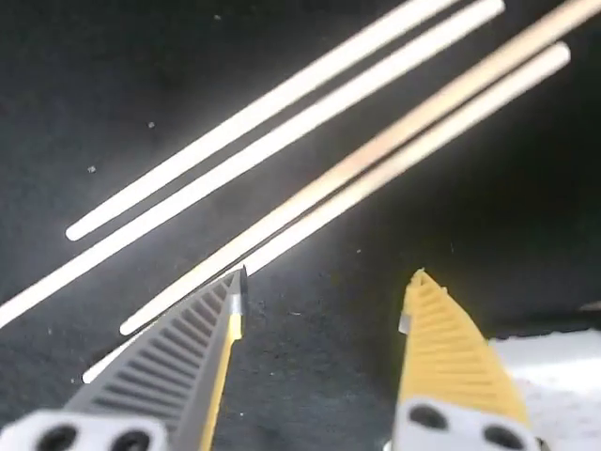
- Which has the larger depth value, point (61,418) or point (255,221)?
1: point (255,221) 2: point (61,418)
- 1: point (255,221)
- Which has the larger depth value, point (351,64) or point (157,366)?
1: point (351,64) 2: point (157,366)
- 1: point (351,64)
- What's the depth of point (575,155) in this frame?
- 5 in
